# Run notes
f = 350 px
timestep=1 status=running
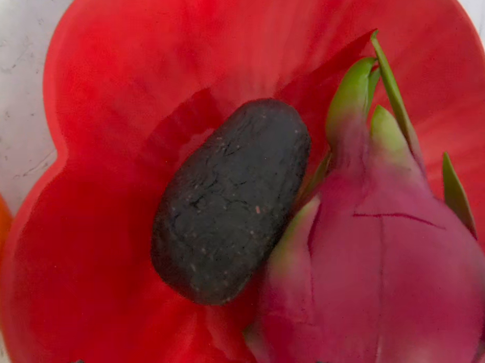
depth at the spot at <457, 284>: 11.7 cm.
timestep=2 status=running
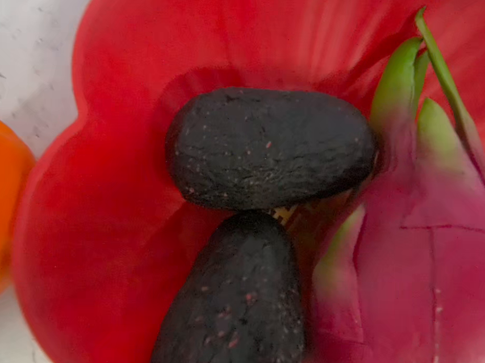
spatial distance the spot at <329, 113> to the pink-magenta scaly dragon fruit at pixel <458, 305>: 7.6 cm.
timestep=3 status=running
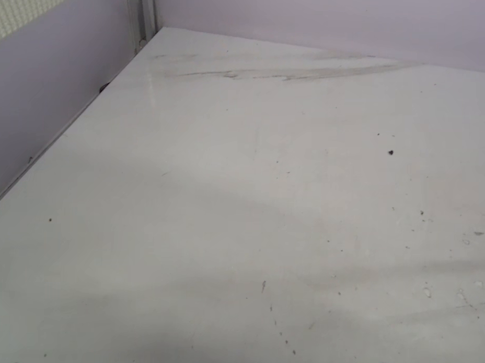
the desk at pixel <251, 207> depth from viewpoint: 25.8 cm.
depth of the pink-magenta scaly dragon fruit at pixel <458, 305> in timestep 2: 10.9 cm.
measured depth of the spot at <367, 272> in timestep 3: 22.8 cm.
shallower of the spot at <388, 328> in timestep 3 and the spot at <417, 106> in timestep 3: The spot at <388, 328> in timestep 3.
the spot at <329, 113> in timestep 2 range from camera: 14.8 cm.
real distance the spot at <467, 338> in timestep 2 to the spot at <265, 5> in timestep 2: 14.5 cm.
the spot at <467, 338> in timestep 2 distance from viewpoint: 10.7 cm.
